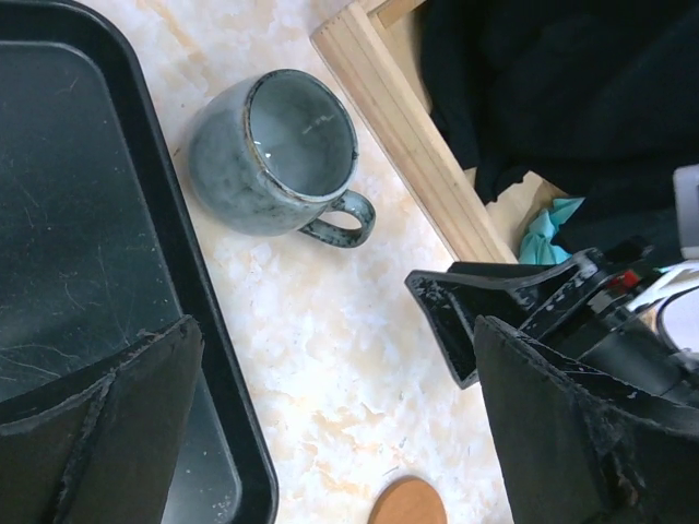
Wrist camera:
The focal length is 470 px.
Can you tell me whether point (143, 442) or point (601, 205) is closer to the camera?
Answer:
point (143, 442)
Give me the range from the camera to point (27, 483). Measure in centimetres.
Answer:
6.4
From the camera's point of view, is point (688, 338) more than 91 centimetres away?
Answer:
Nope.
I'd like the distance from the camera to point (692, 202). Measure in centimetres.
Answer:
20.4
